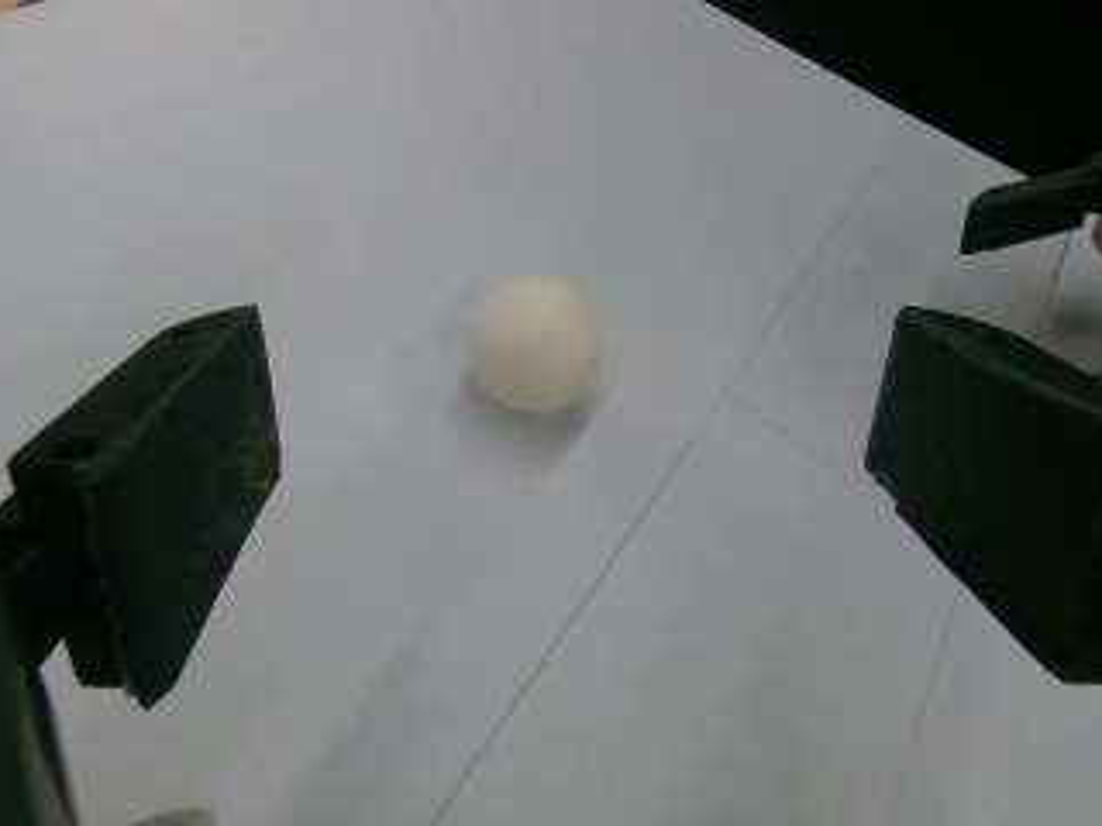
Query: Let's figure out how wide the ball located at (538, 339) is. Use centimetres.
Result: 3.8 centimeters.
